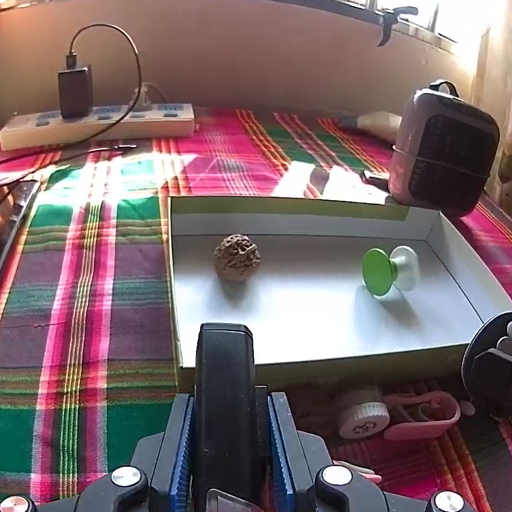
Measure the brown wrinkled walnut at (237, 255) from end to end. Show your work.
Actual span ≈ 3.0 cm
Endpoints: (237, 234), (237, 281)
Span in pixels = 281 - 234 = 47 px
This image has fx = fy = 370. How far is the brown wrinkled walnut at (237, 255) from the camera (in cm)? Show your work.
Distance = focal length · actual span / span in pixels = 370 · 3.0 / 47 = 23.6 cm
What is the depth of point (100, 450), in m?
0.16
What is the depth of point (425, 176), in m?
0.33
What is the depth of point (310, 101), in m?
0.56
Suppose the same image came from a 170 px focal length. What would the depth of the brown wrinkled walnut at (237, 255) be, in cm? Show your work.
Distance = focal length · actual span / span in pixels = 170 · 3.0 / 47 = 10.9 cm
